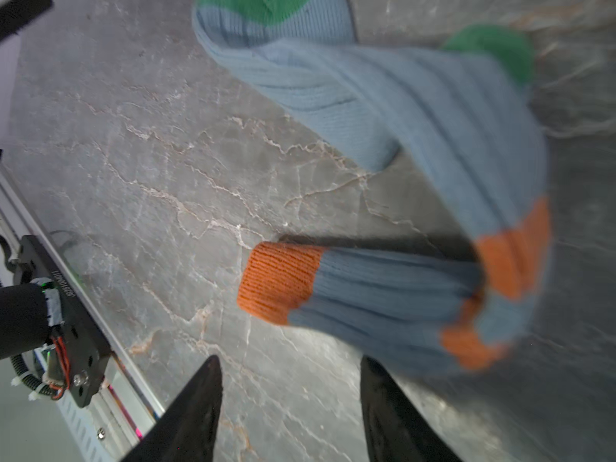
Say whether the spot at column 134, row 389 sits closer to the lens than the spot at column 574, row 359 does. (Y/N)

N

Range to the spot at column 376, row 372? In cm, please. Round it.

9 cm

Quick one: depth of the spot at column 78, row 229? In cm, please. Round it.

24 cm

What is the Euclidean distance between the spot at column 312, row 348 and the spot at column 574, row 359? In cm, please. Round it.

10 cm

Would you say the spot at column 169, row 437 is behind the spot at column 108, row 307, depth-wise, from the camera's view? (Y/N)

N

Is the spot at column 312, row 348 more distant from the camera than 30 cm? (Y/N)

N

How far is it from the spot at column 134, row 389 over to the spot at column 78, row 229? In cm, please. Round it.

15 cm

